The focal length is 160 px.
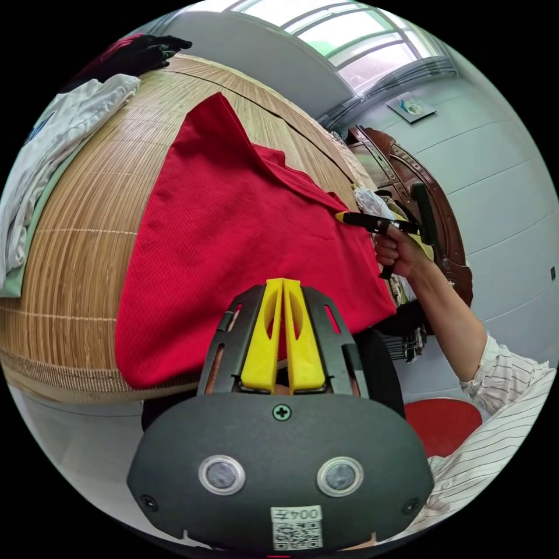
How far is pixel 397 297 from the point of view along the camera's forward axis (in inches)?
23.88

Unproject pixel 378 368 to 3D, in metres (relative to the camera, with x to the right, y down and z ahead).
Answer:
(0.213, 0.183, 0.294)

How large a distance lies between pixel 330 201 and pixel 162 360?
16.60 inches

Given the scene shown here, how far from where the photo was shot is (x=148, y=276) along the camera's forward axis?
9.3 centimetres

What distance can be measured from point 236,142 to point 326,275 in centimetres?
24.7

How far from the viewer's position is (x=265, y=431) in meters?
0.040

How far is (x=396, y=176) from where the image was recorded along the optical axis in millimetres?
1123

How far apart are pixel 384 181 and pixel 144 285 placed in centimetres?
180.5

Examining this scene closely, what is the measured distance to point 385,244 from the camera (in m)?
0.265

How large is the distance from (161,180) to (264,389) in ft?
0.648

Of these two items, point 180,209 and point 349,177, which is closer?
point 180,209

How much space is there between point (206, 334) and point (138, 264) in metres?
0.072

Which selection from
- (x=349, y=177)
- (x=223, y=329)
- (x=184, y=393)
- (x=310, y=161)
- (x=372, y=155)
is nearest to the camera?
(x=223, y=329)

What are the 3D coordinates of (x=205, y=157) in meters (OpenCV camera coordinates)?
(-0.096, -0.161, 0.159)

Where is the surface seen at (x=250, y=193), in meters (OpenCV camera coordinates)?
(-0.040, -0.118, 0.192)

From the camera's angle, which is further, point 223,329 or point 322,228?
point 322,228

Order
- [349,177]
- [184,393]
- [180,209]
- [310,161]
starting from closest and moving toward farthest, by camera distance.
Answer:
[184,393], [180,209], [310,161], [349,177]

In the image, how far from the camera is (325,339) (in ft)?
0.255

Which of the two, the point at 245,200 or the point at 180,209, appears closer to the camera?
the point at 180,209

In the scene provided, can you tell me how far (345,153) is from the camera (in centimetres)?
125.2

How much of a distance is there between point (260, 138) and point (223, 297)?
388 mm

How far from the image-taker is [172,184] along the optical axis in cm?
12.7

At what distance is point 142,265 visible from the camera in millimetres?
93
